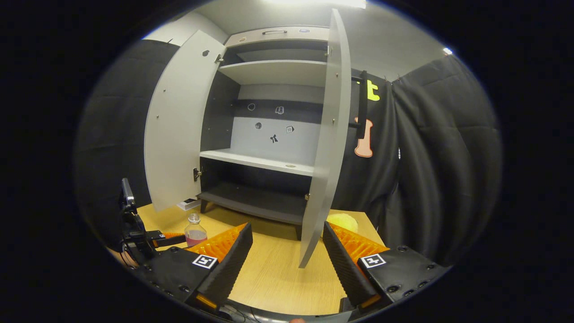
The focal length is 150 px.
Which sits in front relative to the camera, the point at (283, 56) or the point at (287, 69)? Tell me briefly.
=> Should be the point at (287, 69).
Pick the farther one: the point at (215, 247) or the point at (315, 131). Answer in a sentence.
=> The point at (315, 131) is deeper.
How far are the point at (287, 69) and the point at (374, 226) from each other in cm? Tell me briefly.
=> Just about 128.4 centimetres.
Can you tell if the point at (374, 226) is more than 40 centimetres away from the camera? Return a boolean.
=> True
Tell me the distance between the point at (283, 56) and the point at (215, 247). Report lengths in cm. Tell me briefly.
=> 95.1 centimetres
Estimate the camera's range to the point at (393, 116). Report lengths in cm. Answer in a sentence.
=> That's 83.2 centimetres.
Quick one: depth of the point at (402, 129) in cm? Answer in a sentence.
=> It's 77.9 centimetres away.
